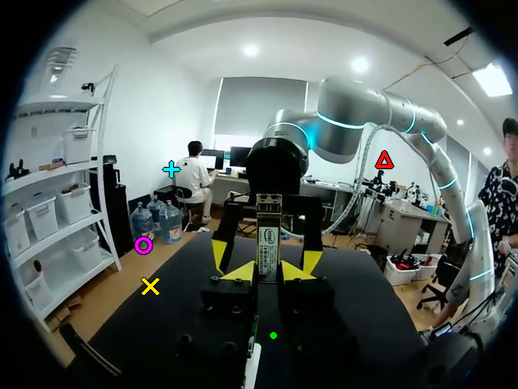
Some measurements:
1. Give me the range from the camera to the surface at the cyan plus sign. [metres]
2.46 metres
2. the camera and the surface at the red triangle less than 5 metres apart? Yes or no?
Yes
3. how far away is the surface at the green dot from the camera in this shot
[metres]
0.25 metres
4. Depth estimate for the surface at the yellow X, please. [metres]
0.30 metres
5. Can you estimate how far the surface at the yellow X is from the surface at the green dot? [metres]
0.31 metres
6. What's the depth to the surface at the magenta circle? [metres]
1.50 metres
